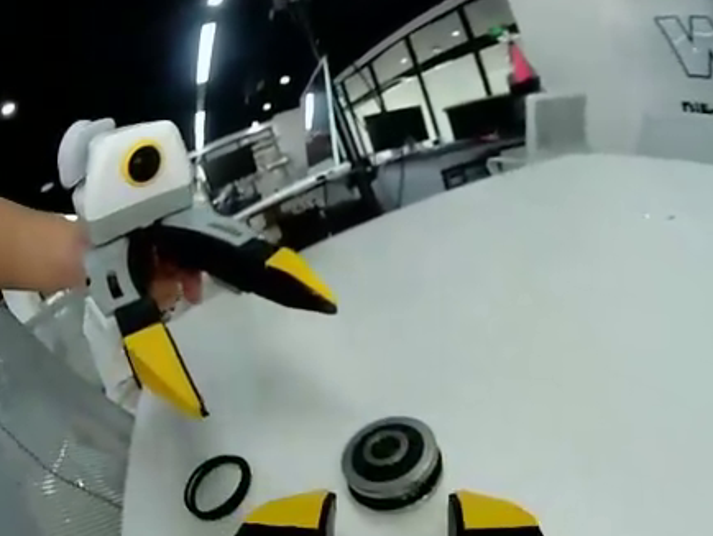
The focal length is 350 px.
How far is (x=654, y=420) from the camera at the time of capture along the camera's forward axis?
0.336 ft

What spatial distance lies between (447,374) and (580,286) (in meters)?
0.132

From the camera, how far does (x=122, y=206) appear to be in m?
0.168

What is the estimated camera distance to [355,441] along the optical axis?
14.0 centimetres

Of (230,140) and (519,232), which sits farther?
(230,140)

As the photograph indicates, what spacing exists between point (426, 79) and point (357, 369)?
389.0 cm

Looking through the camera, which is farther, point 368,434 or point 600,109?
point 600,109

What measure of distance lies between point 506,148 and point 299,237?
6.094 ft

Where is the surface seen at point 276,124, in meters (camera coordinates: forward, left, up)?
(4.420, 1.103, 1.988)

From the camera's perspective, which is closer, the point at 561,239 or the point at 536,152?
the point at 561,239

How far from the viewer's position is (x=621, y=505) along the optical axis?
7.7 centimetres

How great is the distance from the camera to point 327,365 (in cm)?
23.9

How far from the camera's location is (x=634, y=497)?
0.077m

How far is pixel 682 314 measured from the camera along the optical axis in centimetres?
15.1

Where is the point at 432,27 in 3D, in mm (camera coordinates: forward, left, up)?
(2965, -706, 2567)

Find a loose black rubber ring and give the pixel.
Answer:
(217, 485)

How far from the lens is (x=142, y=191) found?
177mm

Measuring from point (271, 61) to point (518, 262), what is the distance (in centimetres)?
403.4
